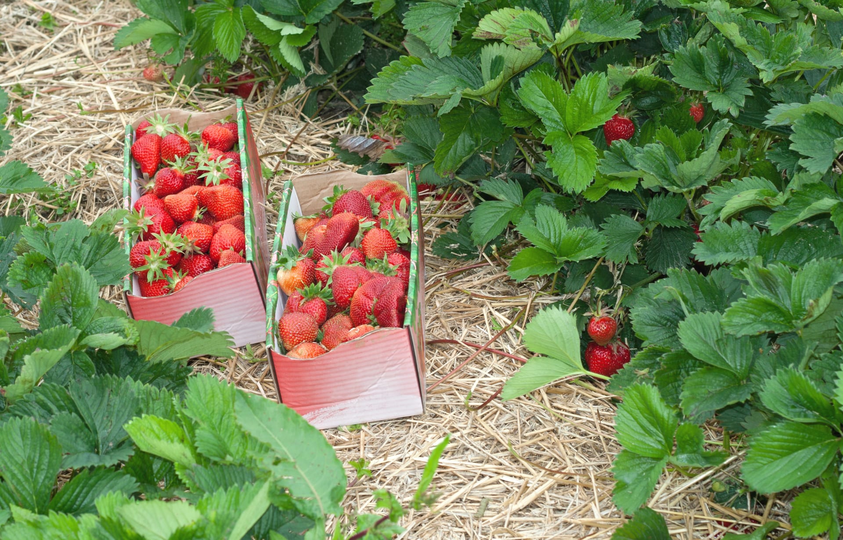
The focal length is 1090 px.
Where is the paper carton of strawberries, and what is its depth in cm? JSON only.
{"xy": [348, 297], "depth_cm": 93.7}
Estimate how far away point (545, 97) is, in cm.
88.7
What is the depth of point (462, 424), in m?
0.903
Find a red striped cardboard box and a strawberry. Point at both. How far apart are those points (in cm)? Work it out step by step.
Red striped cardboard box: pixel (358, 361), depth ~ 87.1 cm
Strawberry: pixel (379, 302), depth ~ 90.9 cm
Gap across the image ~ 4.8 cm
Depth gap = 90.9 - 87.1 = 3.8 cm
Distance = sqrt(gap across the image**2 + depth gap**2) = sqrt(4.8**2 + 3.8**2) = 6.1 cm
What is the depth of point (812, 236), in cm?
79.3
